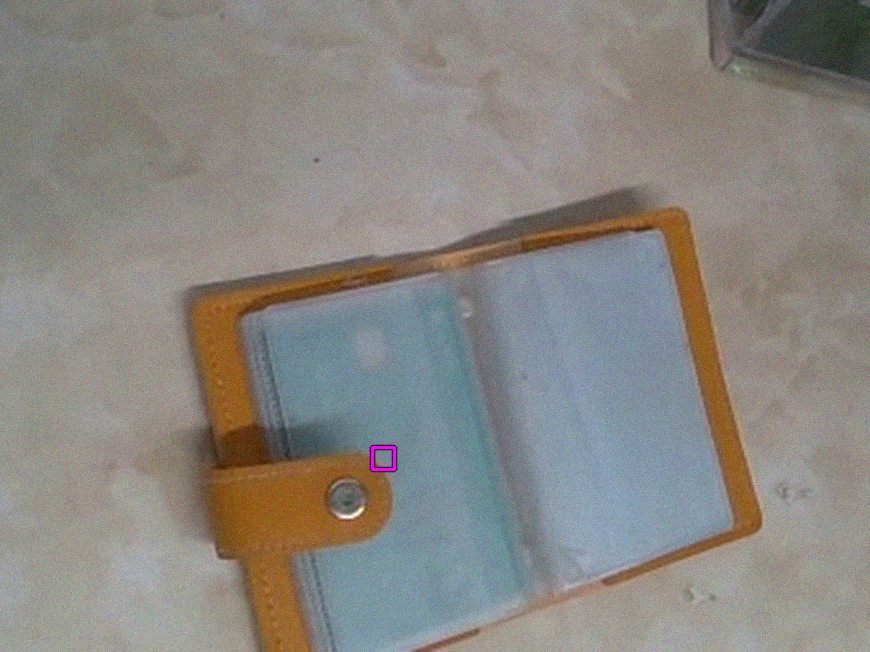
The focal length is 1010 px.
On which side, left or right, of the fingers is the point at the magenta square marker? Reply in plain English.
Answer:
From what I can see, left.
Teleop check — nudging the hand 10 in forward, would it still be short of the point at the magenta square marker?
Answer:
no
